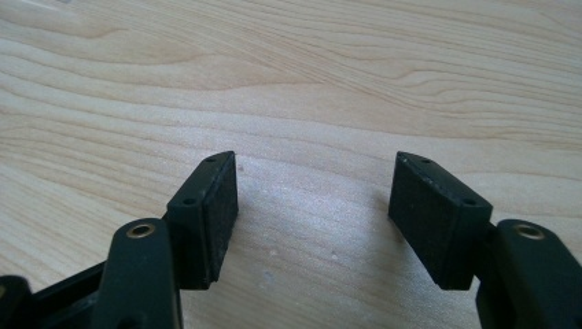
pixel <519, 170> rearward offset from pixel <408, 225> = 1.4 inches
pixel <47, 76> rearward offset from pixel <269, 196> = 1.0 inches
sensor-to-pixel <260, 163> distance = 4.9 inches
depth reading for pixel <135, 121> = 5.2 inches
